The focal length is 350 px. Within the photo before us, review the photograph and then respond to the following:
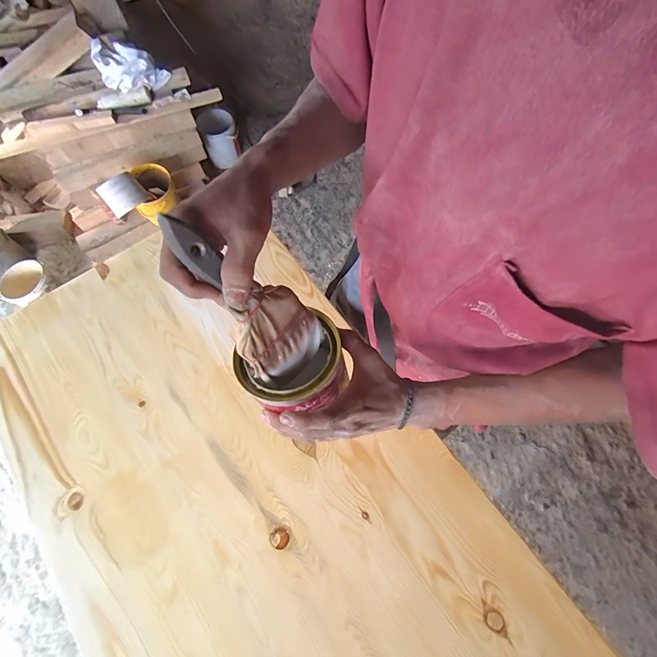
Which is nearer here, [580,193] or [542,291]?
[580,193]

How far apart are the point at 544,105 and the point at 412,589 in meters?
0.596

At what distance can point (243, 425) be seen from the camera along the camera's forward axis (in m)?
0.591

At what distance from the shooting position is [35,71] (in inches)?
51.78

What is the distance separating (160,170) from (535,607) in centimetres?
173.6

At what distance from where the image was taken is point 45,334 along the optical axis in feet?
2.111

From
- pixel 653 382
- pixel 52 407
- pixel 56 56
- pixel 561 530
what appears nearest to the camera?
pixel 653 382

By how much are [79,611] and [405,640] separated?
46.9cm

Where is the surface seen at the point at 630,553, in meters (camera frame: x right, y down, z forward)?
(0.988, 0.735, 1.146)

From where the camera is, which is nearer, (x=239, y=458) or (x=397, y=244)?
(x=397, y=244)

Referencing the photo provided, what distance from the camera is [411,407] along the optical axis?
0.376 metres

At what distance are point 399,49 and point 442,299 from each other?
18.5 cm

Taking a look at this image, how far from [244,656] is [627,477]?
140.3cm

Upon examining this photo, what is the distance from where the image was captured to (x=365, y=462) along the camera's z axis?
56.8 cm

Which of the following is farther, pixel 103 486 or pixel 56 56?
pixel 56 56

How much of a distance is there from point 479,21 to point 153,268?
0.668m

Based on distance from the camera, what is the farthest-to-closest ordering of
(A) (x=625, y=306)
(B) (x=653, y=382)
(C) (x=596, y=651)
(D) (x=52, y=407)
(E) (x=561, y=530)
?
1. (E) (x=561, y=530)
2. (D) (x=52, y=407)
3. (C) (x=596, y=651)
4. (B) (x=653, y=382)
5. (A) (x=625, y=306)

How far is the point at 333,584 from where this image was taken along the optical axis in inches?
20.30

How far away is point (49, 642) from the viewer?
1125 mm

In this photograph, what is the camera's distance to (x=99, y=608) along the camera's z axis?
1.669 feet

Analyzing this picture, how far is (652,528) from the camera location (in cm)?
117.5

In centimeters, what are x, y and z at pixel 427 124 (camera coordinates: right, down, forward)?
(6.3, -13.0, 22.4)

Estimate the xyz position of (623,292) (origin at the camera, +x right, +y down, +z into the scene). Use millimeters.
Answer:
(161, -20, 191)
